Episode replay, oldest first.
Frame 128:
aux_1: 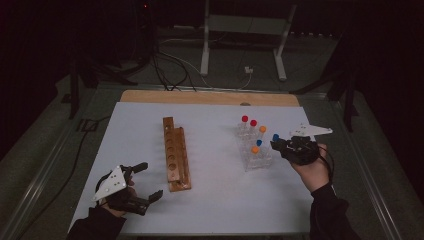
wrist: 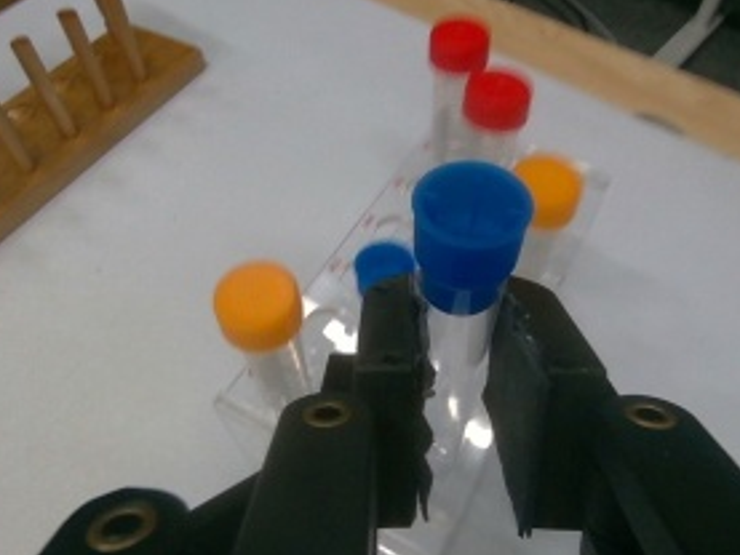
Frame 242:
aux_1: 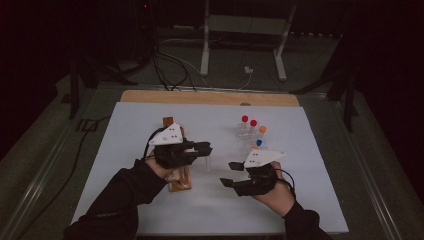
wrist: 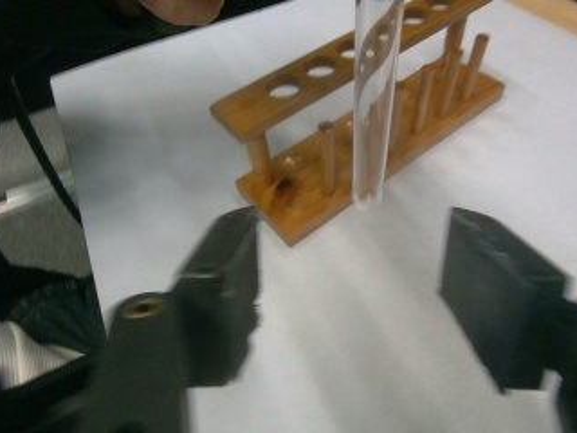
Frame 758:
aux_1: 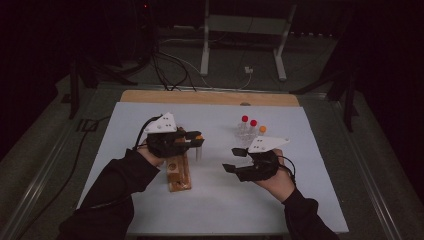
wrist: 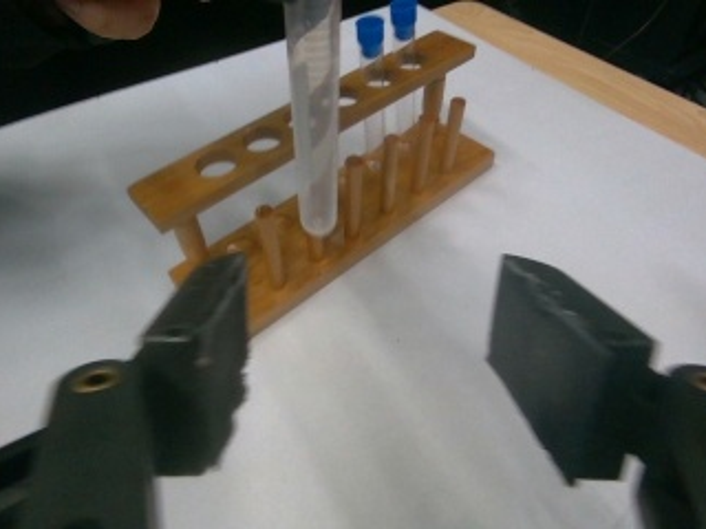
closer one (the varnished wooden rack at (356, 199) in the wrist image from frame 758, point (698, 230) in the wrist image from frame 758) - The varnished wooden rack at (356, 199) in the wrist image from frame 758
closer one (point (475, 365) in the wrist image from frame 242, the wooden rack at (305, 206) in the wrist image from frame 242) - Point (475, 365) in the wrist image from frame 242
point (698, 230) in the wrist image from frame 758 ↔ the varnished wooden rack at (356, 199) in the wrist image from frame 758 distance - 0.229 m
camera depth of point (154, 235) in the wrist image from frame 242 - 0.293 m
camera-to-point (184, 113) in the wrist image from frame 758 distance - 0.432 m
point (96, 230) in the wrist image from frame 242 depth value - 0.303 m
